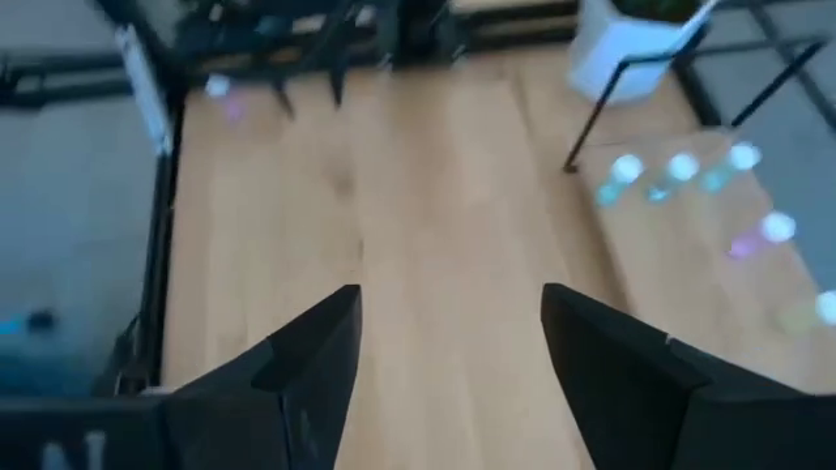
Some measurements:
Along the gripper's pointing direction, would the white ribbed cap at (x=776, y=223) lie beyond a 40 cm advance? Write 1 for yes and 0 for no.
0
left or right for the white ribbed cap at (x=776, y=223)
right
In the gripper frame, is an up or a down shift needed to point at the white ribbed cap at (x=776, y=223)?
down
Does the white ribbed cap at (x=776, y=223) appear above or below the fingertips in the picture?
above
